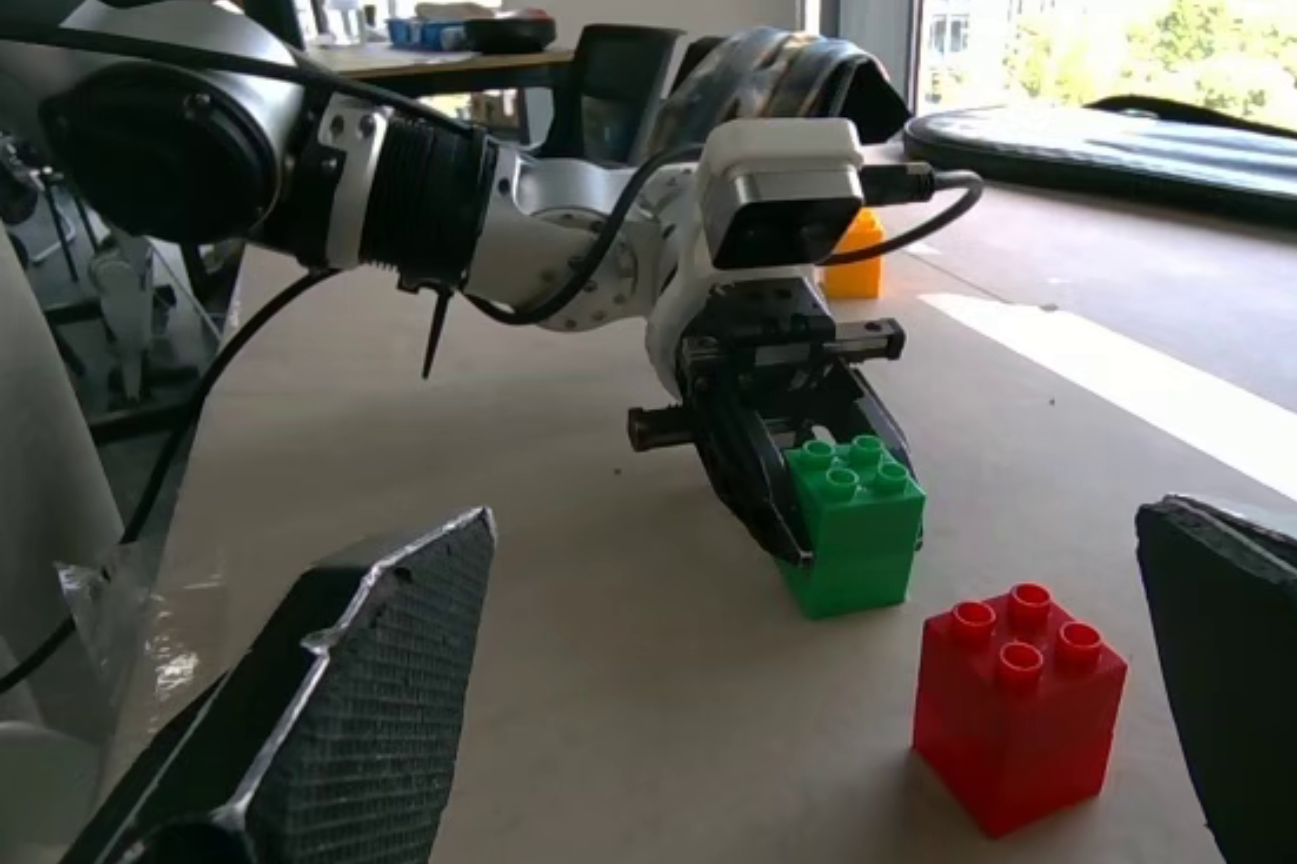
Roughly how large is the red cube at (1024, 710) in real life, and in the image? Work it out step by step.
Real size ≈ 5.3 cm
Opposite edges: (943, 613), (1093, 794)
Size in pixels = sqrt((1093 - 943)^2 + (794 - 613)^2) = 235 px
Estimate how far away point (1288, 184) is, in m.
0.615
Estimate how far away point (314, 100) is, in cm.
32.2
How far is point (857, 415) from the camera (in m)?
0.304
